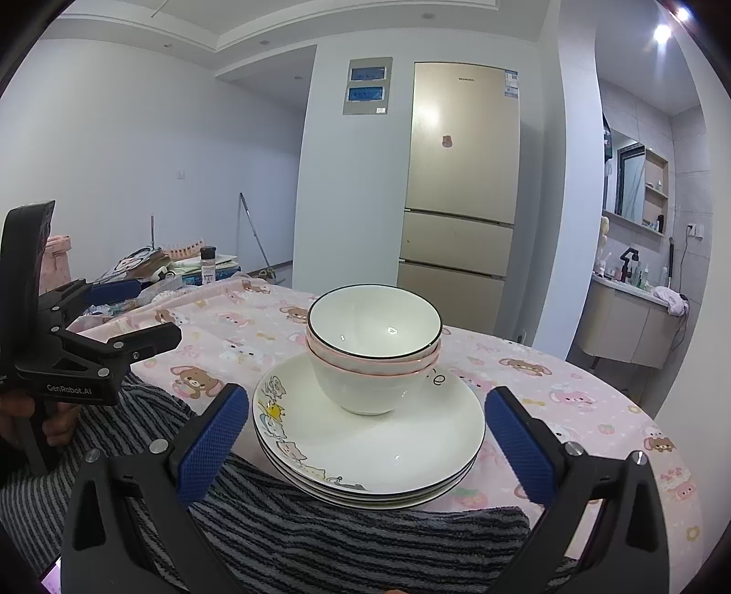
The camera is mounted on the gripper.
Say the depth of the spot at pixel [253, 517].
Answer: 12.0 centimeters
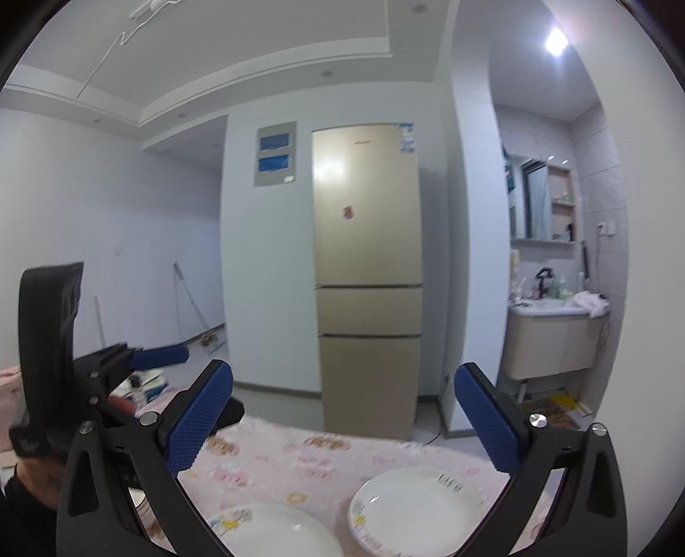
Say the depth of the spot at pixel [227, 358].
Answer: 267.2 centimeters
